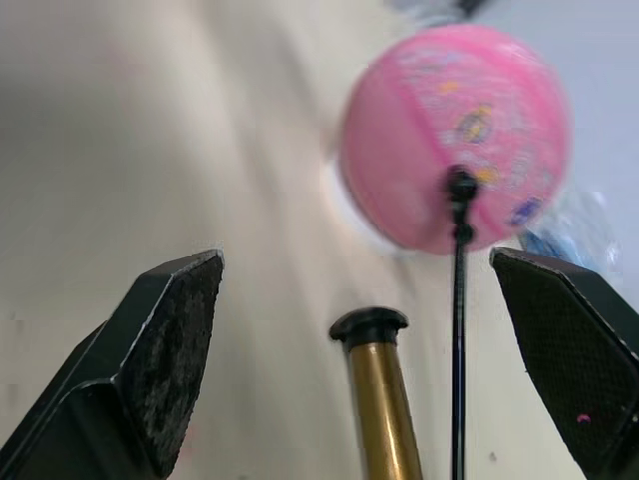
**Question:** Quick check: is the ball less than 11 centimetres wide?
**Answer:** No.

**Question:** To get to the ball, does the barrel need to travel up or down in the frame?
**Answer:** up

